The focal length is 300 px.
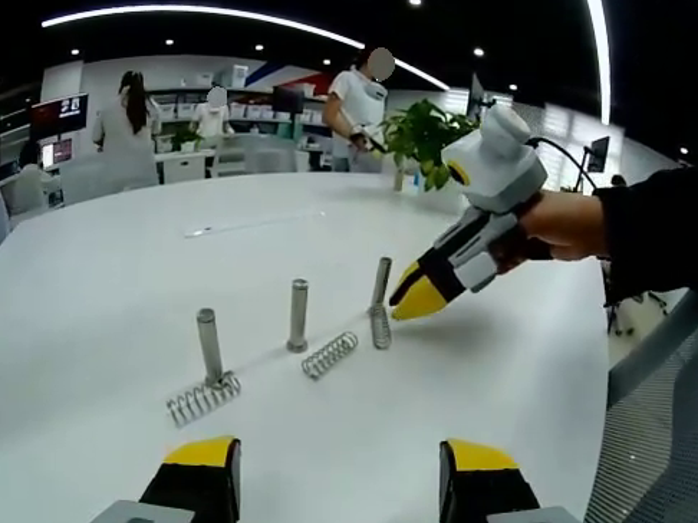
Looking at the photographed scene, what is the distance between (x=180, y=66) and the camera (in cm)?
400.6

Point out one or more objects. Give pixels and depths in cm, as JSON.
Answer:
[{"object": "pins", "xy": [299, 312], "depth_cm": 21.7}]

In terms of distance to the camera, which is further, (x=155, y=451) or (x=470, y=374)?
(x=470, y=374)

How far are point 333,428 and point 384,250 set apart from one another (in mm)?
337

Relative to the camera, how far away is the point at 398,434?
0.17m

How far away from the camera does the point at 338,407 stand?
181 mm

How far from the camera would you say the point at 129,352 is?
190mm

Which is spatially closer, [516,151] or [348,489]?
[348,489]

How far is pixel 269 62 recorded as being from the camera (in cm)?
495.4

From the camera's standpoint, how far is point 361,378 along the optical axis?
209 mm

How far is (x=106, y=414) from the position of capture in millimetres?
133

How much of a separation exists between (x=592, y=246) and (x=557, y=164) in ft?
17.56

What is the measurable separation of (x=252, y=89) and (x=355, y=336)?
19.274 ft

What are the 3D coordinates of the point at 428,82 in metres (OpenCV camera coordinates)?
(1.603, -3.729, 5.335)

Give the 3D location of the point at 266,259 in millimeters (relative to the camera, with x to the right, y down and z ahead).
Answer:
(-108, -4, 388)

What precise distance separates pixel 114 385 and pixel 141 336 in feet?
0.20

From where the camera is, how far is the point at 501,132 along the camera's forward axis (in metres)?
0.19

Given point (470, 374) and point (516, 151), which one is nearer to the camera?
point (516, 151)
